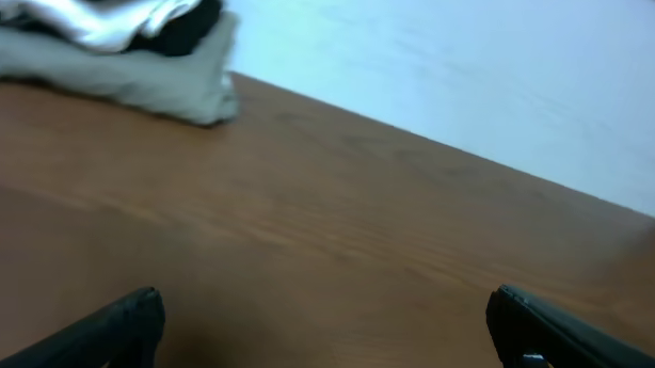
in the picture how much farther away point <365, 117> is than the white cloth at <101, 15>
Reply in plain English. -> 31.7 cm, approximately.
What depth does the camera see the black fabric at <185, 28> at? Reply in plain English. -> Maybe 40.4 cm.
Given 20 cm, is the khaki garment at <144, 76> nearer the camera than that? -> no
